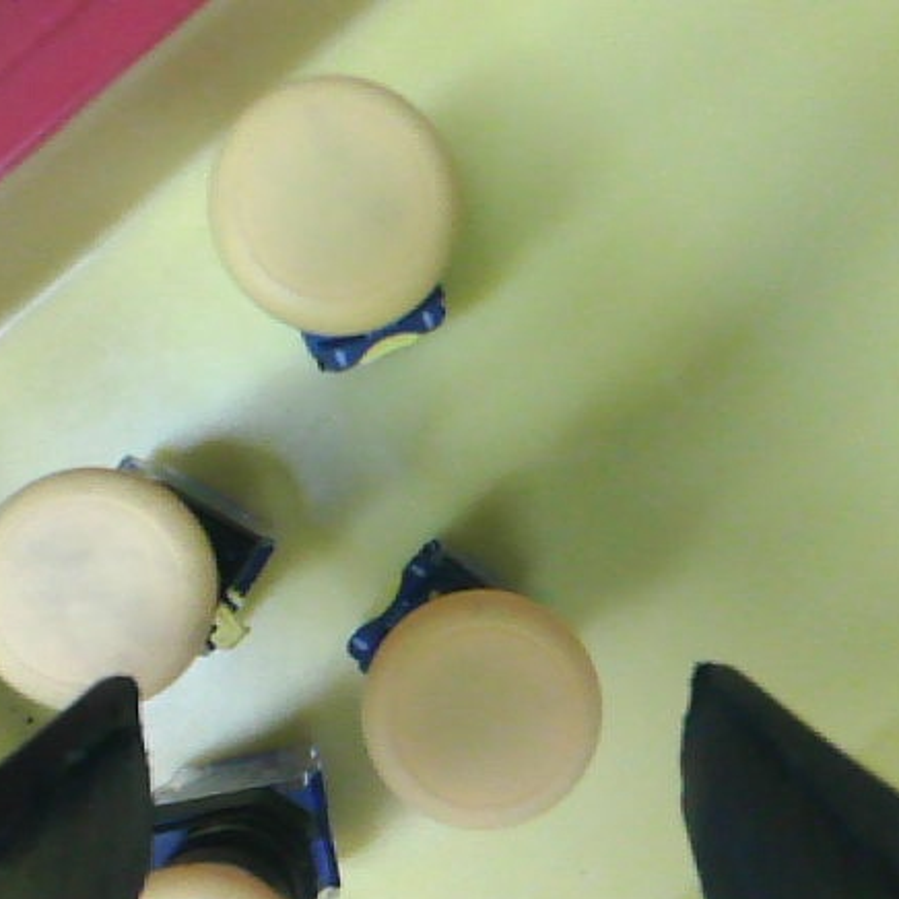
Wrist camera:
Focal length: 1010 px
Q1. Determine whether the gripper is lined up with the yellow button at (333, 180) to a tolerance of 1 inch.
[A] No
[B] Yes
A1. [A]

Q2. Determine whether the gripper is lined up with the yellow tray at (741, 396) to a tolerance of 2 inches.
[A] Yes
[B] No
A2. [B]

Q3. how far do the fingers have to go forward to get to the yellow button at (333, 180)
[A] 1.5 inches
[B] 6.7 inches
[C] 4.0 inches
[D] 2.4 inches
A3. [D]

Q4. tcp to the yellow tray along the approach axis, how far
[A] 1.5 inches
[B] 0.8 inches
[C] 2.7 inches
[D] 5.0 inches
A4. [D]

